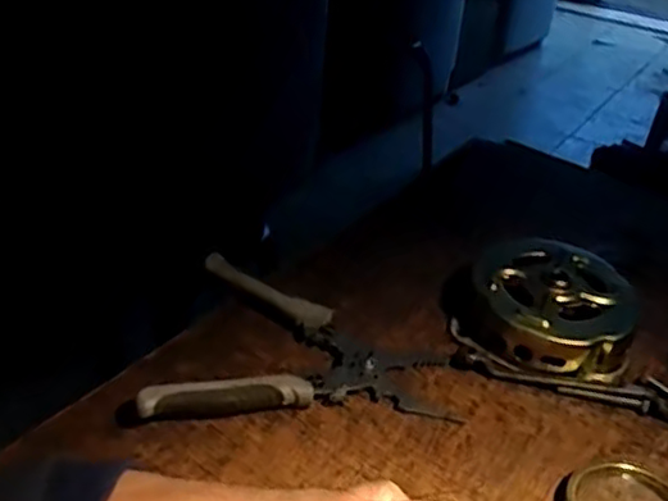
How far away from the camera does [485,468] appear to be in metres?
0.418

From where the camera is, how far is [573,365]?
47.5cm

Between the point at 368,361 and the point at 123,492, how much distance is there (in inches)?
9.17

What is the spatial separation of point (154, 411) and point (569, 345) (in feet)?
0.827

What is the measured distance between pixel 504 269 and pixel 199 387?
0.716 ft

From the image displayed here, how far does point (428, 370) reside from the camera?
18.66 inches

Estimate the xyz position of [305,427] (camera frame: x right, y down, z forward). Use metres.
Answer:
(-0.016, 0.102, 0.429)

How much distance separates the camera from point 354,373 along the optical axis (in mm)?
456

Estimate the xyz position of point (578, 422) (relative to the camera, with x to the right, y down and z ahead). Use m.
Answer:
(0.147, 0.103, 0.454)

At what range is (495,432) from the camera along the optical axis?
1.441 feet

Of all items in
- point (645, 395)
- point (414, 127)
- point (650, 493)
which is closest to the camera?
point (650, 493)

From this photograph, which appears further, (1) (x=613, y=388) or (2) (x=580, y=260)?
(2) (x=580, y=260)

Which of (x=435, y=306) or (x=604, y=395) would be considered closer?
(x=604, y=395)

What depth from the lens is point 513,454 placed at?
428 millimetres

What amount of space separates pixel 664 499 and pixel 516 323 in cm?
12.7

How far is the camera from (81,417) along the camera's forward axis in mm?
420

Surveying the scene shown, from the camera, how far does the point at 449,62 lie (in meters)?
2.880

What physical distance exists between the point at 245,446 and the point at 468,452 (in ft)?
0.413

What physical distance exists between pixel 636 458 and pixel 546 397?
0.197 ft

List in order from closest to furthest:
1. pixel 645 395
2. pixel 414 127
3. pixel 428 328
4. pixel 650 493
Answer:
pixel 650 493 < pixel 645 395 < pixel 428 328 < pixel 414 127

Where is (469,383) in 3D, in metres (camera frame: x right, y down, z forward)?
(0.085, 0.083, 0.469)

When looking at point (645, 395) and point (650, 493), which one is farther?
point (645, 395)

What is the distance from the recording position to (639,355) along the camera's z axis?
1.650 ft
